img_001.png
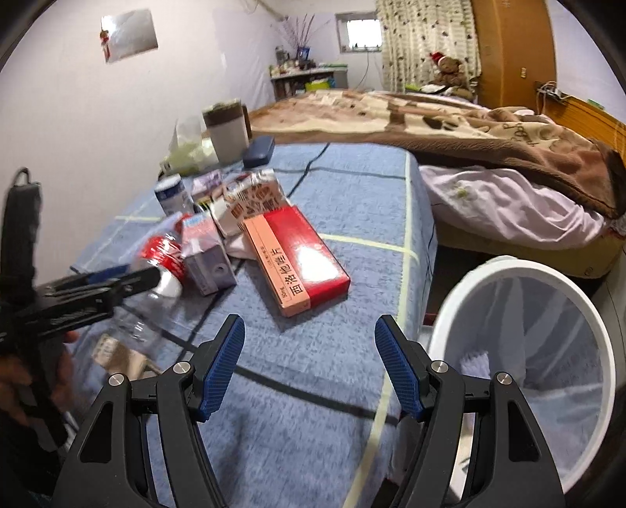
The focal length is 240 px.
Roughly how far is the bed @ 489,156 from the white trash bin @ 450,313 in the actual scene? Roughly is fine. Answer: 20 in
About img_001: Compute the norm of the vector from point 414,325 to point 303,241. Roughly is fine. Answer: 5 in
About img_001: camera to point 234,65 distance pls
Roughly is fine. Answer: 60 in
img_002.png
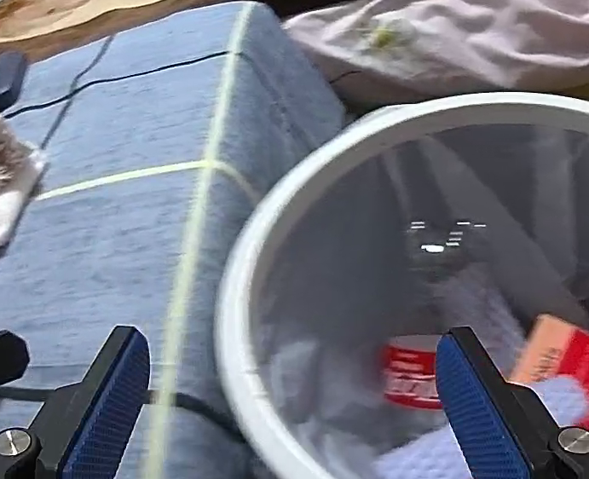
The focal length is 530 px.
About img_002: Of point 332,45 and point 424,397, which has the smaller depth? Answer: Point 424,397
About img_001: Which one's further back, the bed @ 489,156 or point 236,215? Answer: The bed @ 489,156
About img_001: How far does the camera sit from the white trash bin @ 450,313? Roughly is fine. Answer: 6 in
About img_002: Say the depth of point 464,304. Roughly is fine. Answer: 12 in
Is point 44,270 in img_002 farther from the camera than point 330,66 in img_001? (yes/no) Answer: No
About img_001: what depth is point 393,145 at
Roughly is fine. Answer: 19 in
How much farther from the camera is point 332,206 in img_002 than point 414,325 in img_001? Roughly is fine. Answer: 4 in
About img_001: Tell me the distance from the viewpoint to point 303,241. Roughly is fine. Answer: 8 in
